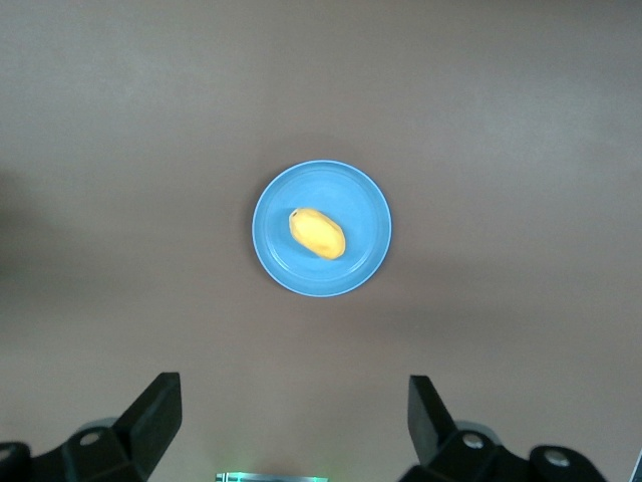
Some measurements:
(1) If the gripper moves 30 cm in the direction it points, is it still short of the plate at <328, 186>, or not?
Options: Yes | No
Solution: Yes
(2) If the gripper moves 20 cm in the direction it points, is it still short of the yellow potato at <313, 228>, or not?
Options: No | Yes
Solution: Yes
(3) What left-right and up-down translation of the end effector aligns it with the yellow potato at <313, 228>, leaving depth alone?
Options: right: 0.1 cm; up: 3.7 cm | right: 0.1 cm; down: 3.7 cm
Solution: right: 0.1 cm; up: 3.7 cm
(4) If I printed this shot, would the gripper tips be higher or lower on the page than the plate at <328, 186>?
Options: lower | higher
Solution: lower
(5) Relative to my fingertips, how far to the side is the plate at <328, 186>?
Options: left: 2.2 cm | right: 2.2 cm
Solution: right: 2.2 cm
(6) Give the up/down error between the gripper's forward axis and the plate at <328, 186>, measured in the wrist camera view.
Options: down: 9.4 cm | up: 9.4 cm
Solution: up: 9.4 cm
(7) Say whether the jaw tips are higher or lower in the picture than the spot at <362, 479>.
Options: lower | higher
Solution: higher
